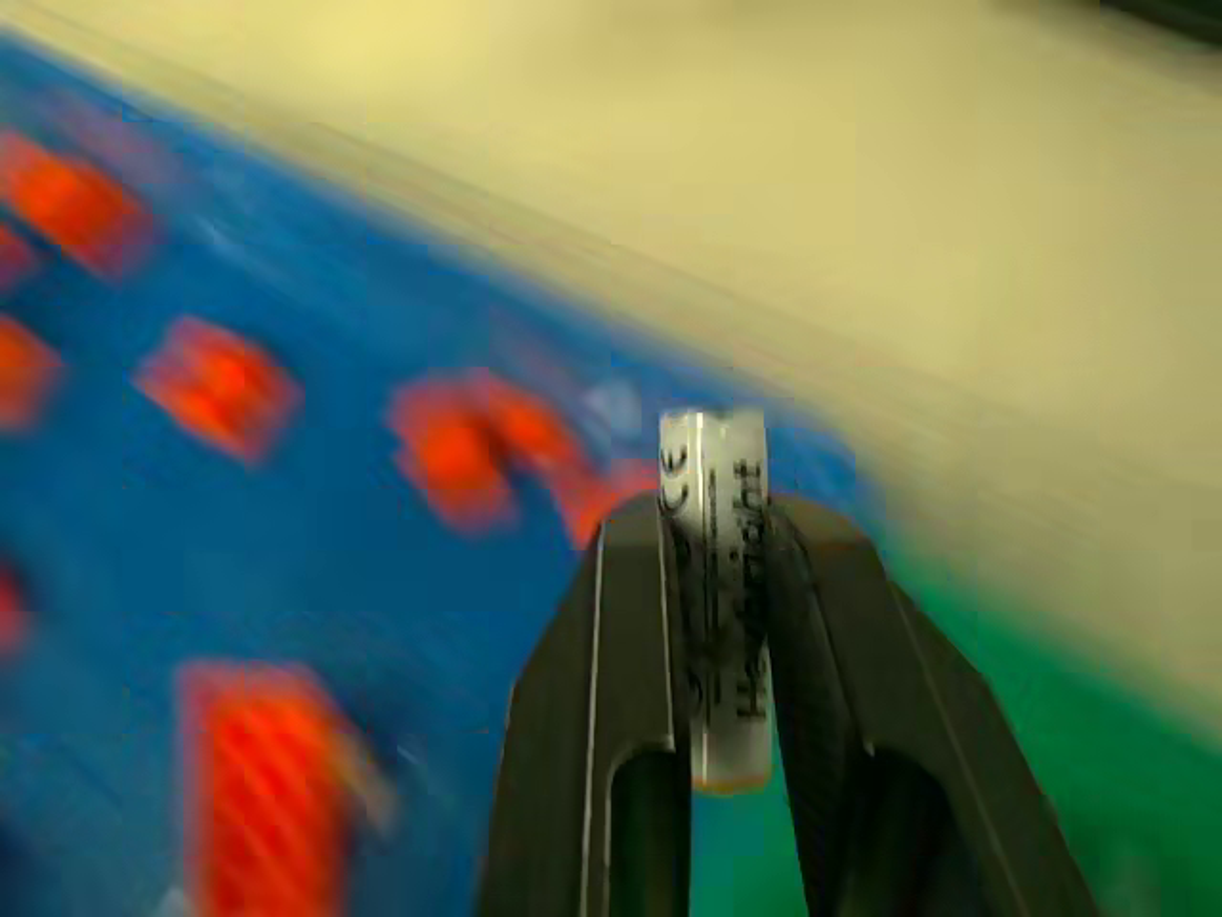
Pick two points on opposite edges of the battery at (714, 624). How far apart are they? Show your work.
Actual size ≈ 4.5 cm
Opposite edges: (713, 413), (716, 792)
Size in pixels = √((716 - 713)² + (792 - 413)²) = 379 px
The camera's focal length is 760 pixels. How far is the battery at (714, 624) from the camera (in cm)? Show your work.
Distance = focal length · actual size / size in pixels = 760 · 4.5 / 379 = 9.0 cm
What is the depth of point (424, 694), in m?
0.193
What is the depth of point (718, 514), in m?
0.089
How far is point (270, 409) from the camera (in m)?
0.232
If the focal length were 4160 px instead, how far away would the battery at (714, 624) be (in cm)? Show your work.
Distance = focal length · actual size / size in pixels = 4160 · 4.5 / 379 = 49.4 cm
